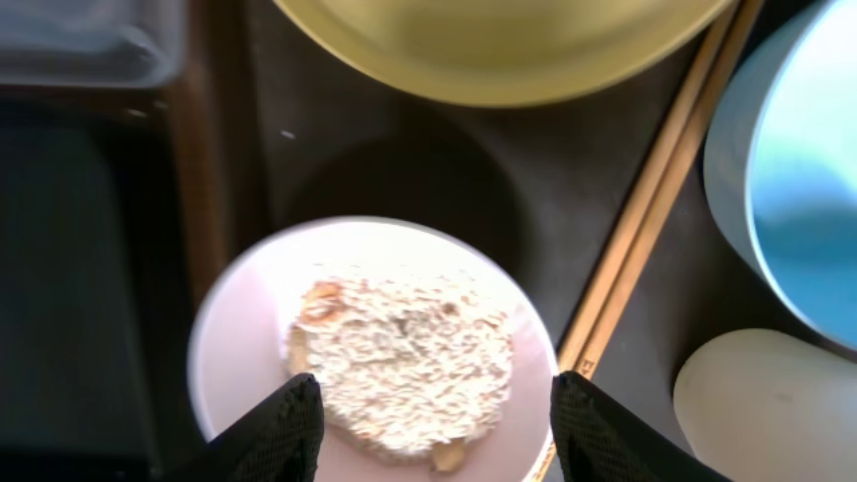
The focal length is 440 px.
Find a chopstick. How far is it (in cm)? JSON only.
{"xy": [671, 155], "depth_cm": 16.1}
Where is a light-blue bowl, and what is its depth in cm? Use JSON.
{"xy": [781, 147], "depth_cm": 15.4}
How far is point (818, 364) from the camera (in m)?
0.136
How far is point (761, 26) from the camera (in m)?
0.148
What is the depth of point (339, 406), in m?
0.182
